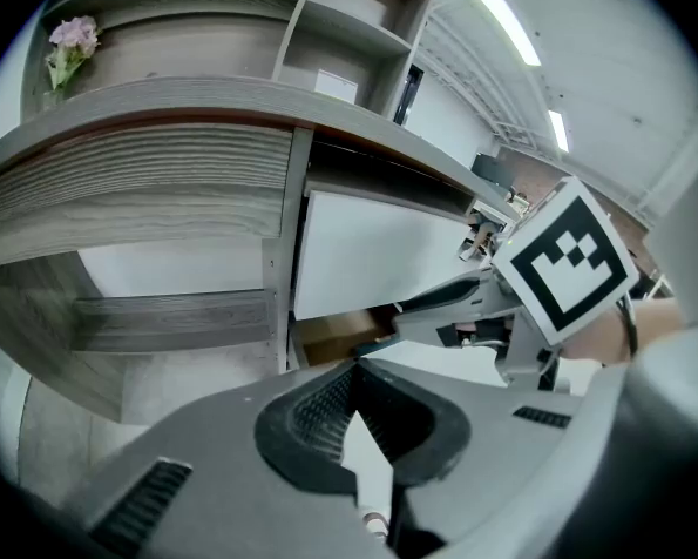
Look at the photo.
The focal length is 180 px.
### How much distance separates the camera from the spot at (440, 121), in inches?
98.2 in.

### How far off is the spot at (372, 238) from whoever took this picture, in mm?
134 mm.

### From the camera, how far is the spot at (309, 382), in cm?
7.3 cm.

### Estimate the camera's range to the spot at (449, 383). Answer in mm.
69 mm.

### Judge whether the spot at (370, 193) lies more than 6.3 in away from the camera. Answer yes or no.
No.

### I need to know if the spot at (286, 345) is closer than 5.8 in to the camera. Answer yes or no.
No.

